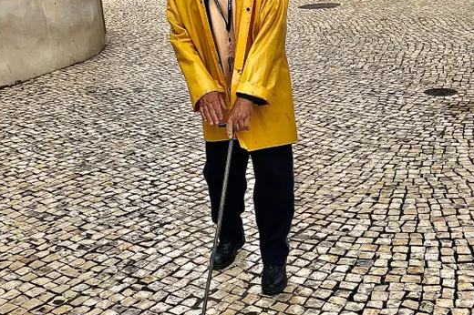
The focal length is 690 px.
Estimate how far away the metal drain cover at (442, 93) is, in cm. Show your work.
Endpoints: (424, 92), (457, 92)
Physical span: about 32.8 cm
Apparent span = 457 - 424 = 33 px
Depth = focal length * physical span / apparent span = 690 * 32.8 / 33 = 685.8 cm
